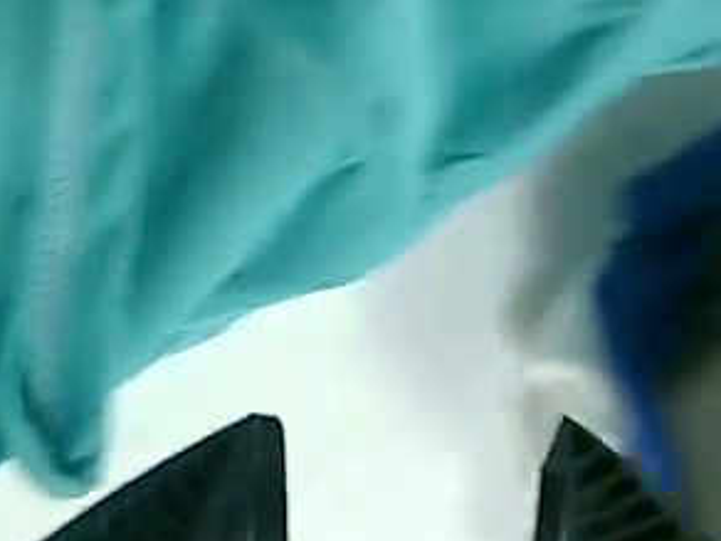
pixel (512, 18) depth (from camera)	218 mm
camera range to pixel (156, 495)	116 mm
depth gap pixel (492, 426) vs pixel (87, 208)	72 mm
